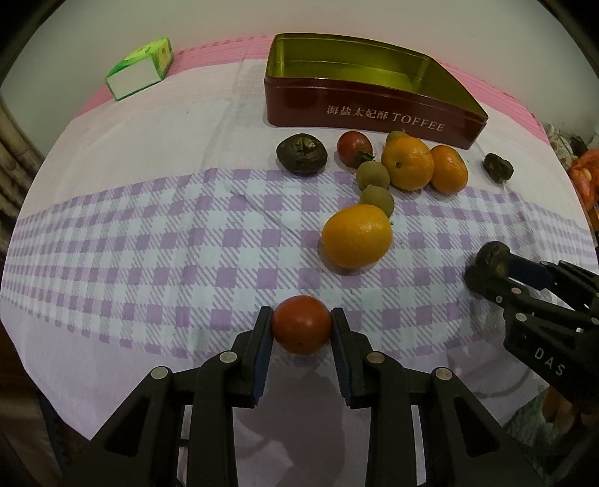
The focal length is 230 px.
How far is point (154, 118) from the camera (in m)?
0.199
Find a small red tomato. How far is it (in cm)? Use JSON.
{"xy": [302, 325], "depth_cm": 9.9}
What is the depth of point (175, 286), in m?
0.131
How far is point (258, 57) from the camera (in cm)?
25.3
